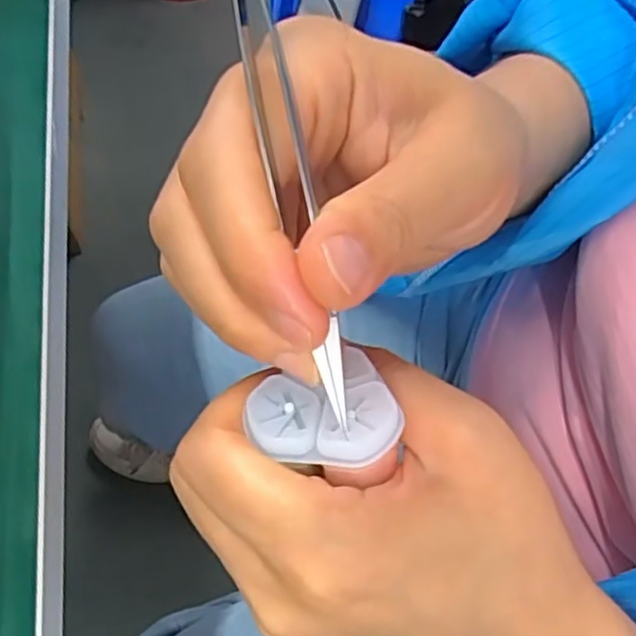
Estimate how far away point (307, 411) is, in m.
0.158
